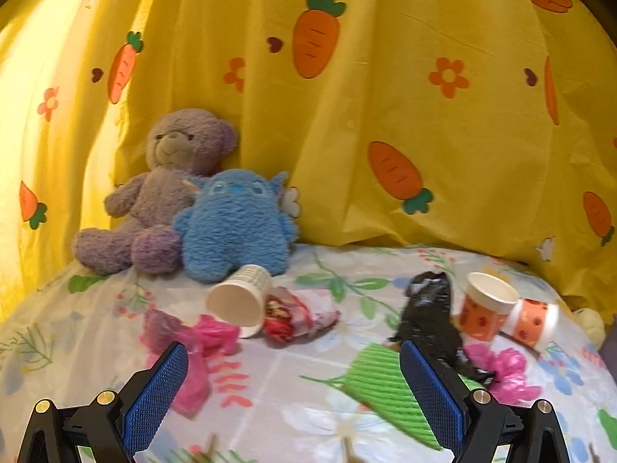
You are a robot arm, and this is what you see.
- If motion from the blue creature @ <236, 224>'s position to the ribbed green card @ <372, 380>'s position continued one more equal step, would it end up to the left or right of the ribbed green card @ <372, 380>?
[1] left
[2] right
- [2] right
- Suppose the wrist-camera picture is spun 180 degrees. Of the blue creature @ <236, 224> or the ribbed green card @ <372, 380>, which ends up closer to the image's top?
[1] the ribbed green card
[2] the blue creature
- [1] the ribbed green card
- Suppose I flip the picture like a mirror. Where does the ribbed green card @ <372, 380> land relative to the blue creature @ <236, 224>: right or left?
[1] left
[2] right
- [1] left
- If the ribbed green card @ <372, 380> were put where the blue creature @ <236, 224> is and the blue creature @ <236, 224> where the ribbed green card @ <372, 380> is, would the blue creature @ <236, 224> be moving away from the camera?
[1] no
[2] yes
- [1] no
